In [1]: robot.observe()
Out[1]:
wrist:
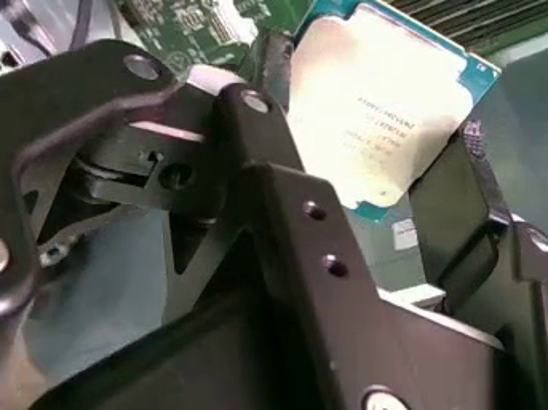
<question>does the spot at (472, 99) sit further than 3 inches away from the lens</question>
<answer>Yes</answer>
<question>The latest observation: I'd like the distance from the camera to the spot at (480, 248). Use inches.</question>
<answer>4.9</answer>
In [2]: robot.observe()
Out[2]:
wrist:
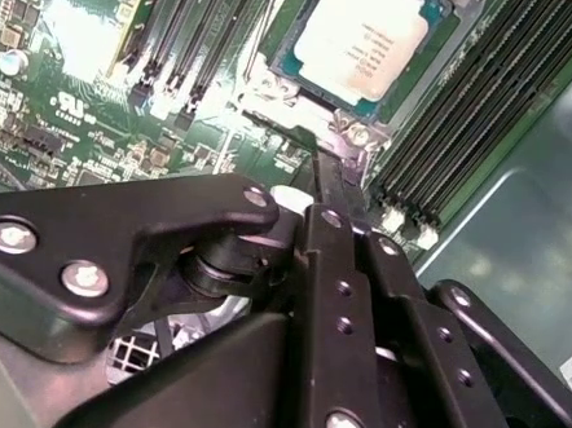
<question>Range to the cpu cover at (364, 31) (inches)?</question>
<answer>7.9</answer>
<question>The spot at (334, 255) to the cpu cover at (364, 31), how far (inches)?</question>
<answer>5.0</answer>
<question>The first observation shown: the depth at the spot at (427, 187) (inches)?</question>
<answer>6.0</answer>
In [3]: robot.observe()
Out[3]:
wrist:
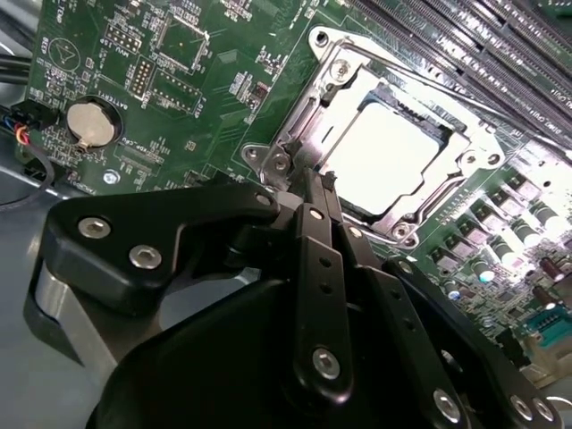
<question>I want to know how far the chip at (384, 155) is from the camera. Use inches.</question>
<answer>5.9</answer>
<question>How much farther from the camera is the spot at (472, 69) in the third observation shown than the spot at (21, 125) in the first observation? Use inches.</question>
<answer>2.1</answer>
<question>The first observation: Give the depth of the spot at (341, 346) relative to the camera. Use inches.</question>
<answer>2.7</answer>
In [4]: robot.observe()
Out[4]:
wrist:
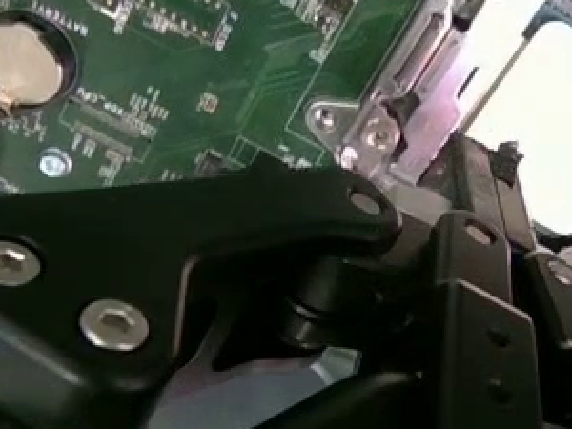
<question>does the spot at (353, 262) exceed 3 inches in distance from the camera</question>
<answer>Yes</answer>
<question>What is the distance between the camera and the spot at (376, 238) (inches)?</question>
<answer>4.2</answer>
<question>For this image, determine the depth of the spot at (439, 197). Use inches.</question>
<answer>5.3</answer>
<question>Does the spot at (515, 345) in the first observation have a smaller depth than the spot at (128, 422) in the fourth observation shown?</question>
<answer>No</answer>
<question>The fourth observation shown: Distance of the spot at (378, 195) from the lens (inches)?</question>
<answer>4.6</answer>
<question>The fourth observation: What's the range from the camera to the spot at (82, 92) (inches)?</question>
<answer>7.5</answer>
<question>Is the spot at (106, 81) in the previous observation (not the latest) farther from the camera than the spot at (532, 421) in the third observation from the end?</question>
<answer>Yes</answer>
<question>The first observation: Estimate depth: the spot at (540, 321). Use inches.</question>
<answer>3.7</answer>
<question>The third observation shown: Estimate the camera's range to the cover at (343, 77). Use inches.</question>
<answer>5.4</answer>
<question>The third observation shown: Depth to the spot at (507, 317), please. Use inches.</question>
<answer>8.5</answer>
